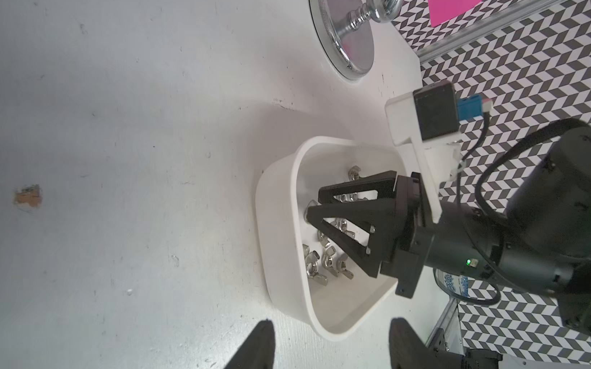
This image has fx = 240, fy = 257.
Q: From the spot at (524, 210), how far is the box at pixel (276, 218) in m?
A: 0.179 metres
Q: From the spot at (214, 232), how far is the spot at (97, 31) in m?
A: 0.146 metres
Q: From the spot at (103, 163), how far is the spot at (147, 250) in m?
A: 0.057 metres
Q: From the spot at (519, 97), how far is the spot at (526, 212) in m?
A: 0.666 metres
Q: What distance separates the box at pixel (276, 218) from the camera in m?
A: 0.194 metres
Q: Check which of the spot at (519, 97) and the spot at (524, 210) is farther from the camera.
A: the spot at (519, 97)
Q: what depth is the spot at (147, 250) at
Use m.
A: 0.170 metres
